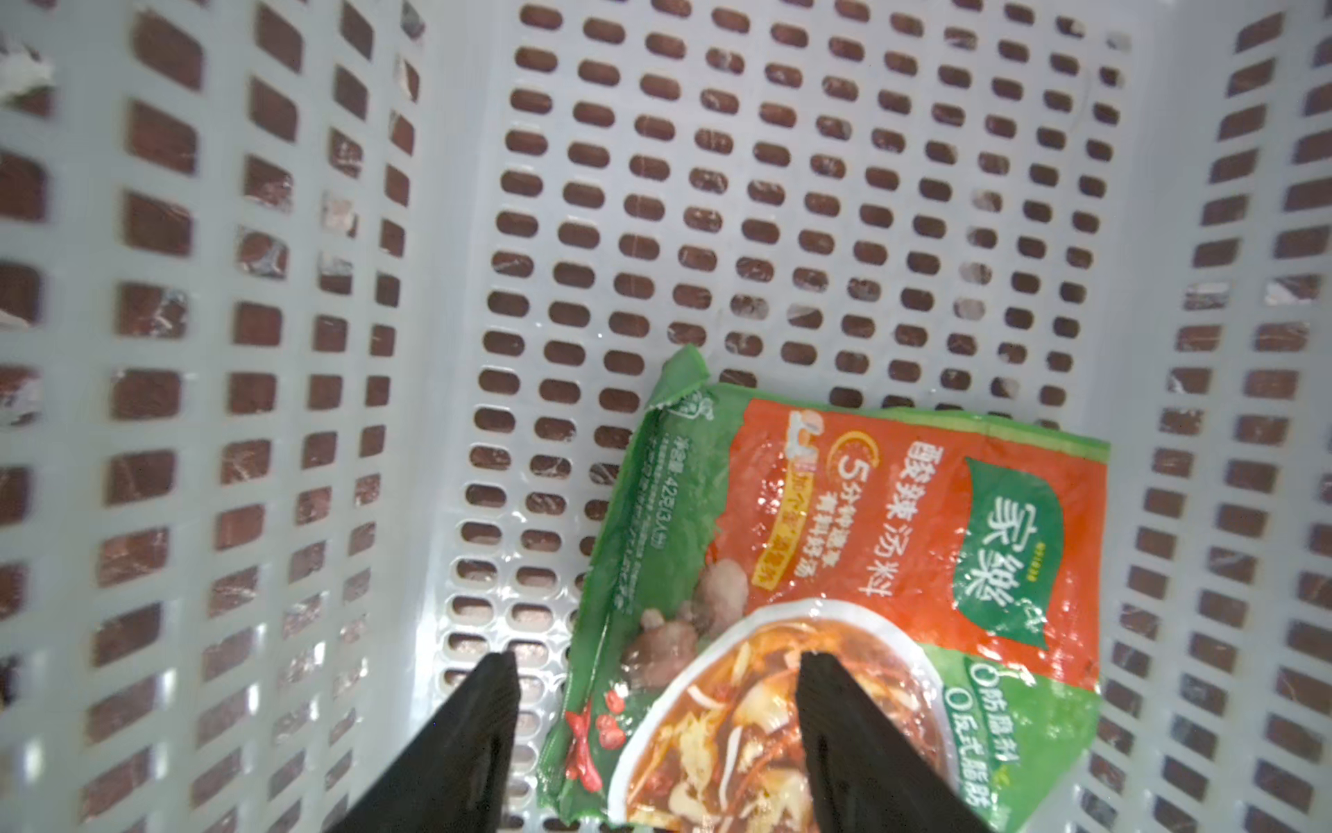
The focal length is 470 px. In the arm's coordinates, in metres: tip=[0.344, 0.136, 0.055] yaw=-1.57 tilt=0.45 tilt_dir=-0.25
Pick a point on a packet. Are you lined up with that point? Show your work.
Packet: pixel (890, 539)
Spot straight below the gripper: (643, 608)
Offset right in the picture ≈ 0.070 m
Offset up in the picture ≈ 0.015 m
Picture right, in the arm's axes = (cos(yaw), sin(yaw)) = (cos(-1.57), sin(-1.57)) = (0.001, -1.000)
Picture up, in the arm's axes = (-sin(yaw), cos(yaw)) = (1.000, 0.001)
Move = offset right × picture right + offset up × picture up = 0.070 × (0.001, -1.000) + 0.015 × (1.000, 0.001) = (0.015, -0.070) m
New position = tip + move = (0.344, 0.136) + (0.015, -0.070) = (0.359, 0.066) m
Distance to move = √(0.015² + (-0.070)²) = 0.072 m
Lined up (within 0.02 m)? 0.072 ≥ 0.02, so no
